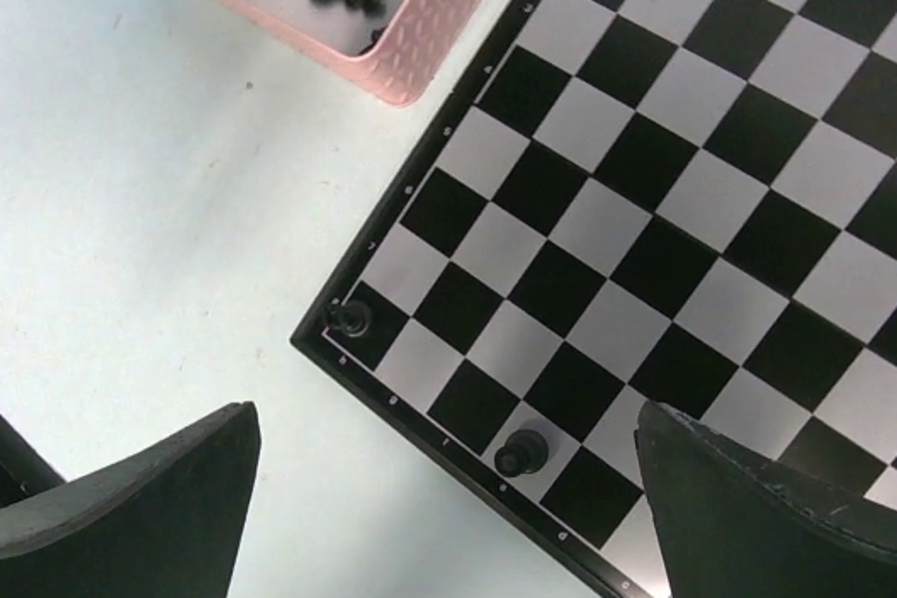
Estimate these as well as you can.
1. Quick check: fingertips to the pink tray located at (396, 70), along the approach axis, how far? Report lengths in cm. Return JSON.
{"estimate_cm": 20.3}
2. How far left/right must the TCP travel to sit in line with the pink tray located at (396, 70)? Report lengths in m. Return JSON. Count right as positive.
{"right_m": -0.023}
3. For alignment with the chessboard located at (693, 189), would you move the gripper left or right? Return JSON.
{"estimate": "right"}
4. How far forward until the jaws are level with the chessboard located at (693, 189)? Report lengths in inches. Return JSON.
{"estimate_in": 5.4}
